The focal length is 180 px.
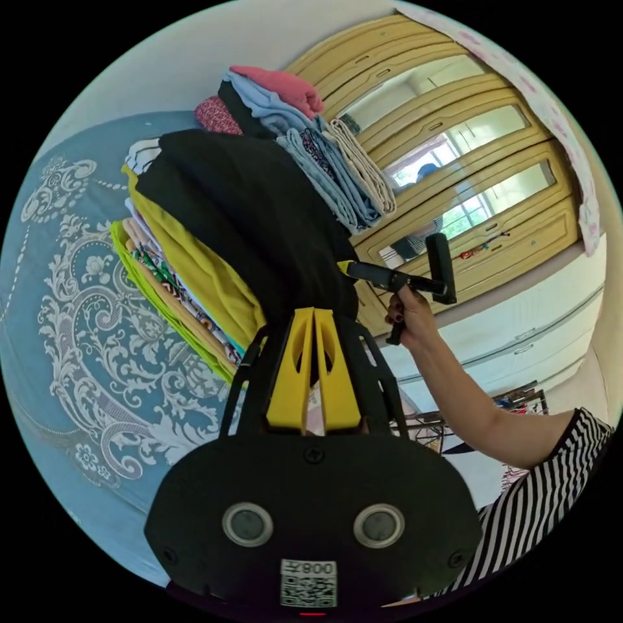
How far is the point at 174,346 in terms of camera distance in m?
0.280

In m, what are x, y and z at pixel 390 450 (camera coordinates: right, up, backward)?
(0.025, -0.044, -0.046)

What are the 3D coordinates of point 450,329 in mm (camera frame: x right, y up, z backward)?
(1473, -154, -1630)

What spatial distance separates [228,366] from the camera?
0.300 m

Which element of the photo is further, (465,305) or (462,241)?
(465,305)

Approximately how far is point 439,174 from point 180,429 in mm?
1551

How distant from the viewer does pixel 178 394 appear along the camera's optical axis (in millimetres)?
252

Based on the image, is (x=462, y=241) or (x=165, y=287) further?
(x=462, y=241)

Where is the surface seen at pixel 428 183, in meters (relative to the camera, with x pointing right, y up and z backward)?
(0.721, 0.824, -0.819)

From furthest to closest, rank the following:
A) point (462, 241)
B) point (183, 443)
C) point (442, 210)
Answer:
point (462, 241), point (442, 210), point (183, 443)

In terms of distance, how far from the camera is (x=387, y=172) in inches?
33.55

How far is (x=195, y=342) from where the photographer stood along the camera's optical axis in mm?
301

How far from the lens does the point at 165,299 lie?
10.04 inches

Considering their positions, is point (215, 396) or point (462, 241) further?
point (462, 241)

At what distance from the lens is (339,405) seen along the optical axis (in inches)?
2.63

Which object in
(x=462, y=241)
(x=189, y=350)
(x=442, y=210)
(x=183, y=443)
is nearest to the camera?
(x=183, y=443)

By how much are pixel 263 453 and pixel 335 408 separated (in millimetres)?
32

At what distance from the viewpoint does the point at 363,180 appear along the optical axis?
0.459 metres

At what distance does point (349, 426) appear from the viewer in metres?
0.061

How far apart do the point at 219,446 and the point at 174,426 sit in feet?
1.018

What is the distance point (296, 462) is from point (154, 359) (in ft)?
1.129

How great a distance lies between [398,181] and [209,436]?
55.86 inches

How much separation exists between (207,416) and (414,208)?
1.439m
